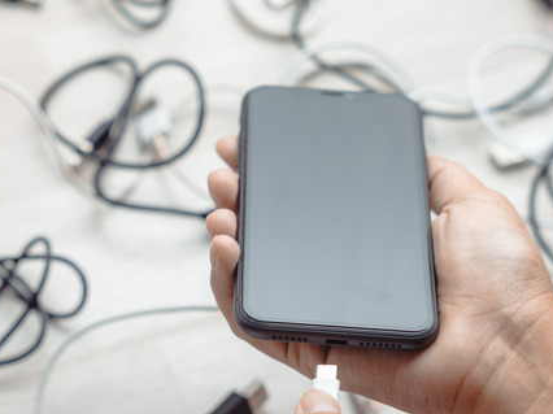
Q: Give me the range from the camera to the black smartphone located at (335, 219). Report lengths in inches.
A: Estimated at 16 in.
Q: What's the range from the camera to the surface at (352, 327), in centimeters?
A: Approximately 37 cm.
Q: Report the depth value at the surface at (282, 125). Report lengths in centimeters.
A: Roughly 42 cm.
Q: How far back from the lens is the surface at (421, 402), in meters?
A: Its depth is about 0.40 m.
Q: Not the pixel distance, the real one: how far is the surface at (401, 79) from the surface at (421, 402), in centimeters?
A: That's roughly 20 cm.
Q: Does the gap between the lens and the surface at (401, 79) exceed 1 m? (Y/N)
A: N
